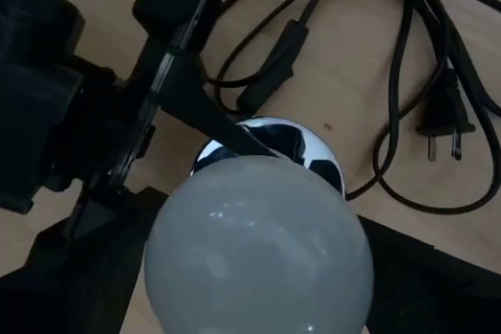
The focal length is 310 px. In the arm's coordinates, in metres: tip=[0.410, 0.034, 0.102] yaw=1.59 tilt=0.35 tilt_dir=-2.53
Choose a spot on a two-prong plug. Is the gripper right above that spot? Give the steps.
Two-prong plug: at (441, 133)
Going straight down, the gripper lands at: (238, 216)
Error right in the image ≈ 0.114 m
Error up in the image ≈ 0.032 m
Image right, in the arm's axes = (cos(yaw), sin(yaw)) = (cos(1.59), sin(1.59)) = (-0.019, 1.000)
Image up, in the arm's axes = (-sin(yaw), cos(yaw)) = (-1.000, -0.019)
Move = error right × image right + error up × image up = 0.114 × (-0.019, 1.000) + 0.032 × (-1.000, -0.019) = (-0.034, 0.113) m
Target = tip + move = (0.410, 0.034) + (-0.034, 0.113) = (0.376, 0.147) m
Length of the move = √((-0.034)² + 0.113²) = 0.118 m
Lined up (within 0.02 m)? 0.118 ≥ 0.02, so no
